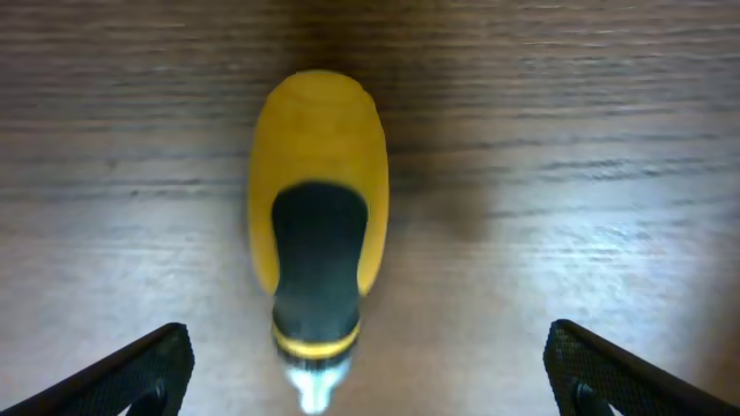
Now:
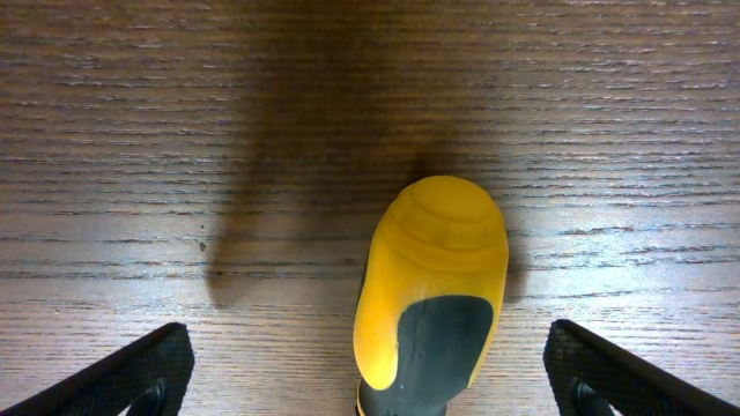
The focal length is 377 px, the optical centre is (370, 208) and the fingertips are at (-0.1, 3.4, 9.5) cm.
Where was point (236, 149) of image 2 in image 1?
[129, 57]
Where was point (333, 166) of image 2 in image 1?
[228, 75]
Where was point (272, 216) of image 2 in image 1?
[176, 132]
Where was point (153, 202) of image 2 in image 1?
[62, 118]
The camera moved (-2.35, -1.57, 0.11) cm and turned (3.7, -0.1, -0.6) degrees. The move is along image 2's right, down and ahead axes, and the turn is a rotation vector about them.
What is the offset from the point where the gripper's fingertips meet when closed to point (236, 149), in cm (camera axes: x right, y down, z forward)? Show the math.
In image 1: (129, 57)
Lens distortion: small
Corrected for the turn = (129, 57) rotated by (-3.7, 0.1, 0.6) degrees = (137, 82)
Parallax in x = 137 - 236 = -99 px
Pixels from centre = 137 - 370 = -233 px
Depth = (focal length * move right - pixels from centre * move ahead) / parallax = (377 * (-2.35) - (-233) * 0.11) / (-99) = (-885.95 - (-25.63)) / (-99) = -860.32 / (-99) = 8.7 cm
Right of the camera = (x - centre x) * depth / focal length = (236 - 370) * 8.7 / 377 = -3.1 cm
Down from the camera = (y - centre y) * depth / focal length = (149 - 208) * 8.7 / 377 = -1.4 cm
From the fingertips = (right, down, depth) - fingertips = (-3.1, -1.4, 8.7) - (-0.1, 3.4, 9.5) = (-3.0, -4.8, -0.8) cm
Would the fingertips close on that exact spot? no
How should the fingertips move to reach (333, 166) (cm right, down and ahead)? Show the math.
In image 1: (228, 75)
Lens distortion: small
Corrected for the turn = (228, 75) rotated by (-3.7, 0.1, 0.6) degrees = (233, 100)
Parallax in x = 233 - 333 = -100 px
Pixels from centre = 233 - 370 = -137 px
Depth = (focal length * move right - pixels from centre * move ahead) / parallax = (377 * (-2.35) - (-137) * 0.11) / (-100) = (-885.95 - (-15.07)) / (-100) = -870.88 / (-100) = 8.7 cm
Right of the camera = (x - centre x) * depth / focal length = (333 - 370) * 8.7 / 377 = -0.9 cm
Down from the camera = (y - centre y) * depth / focal length = (166 - 208) * 8.7 / 377 = -1.0 cm
From the fingertips = (right, down, depth) - fingertips = (-0.9, -1.0, 8.7) - (-0.1, 3.4, 9.5) = (-0.8, -4.4, -0.8) cm
Would the fingertips close on that exact spot? no
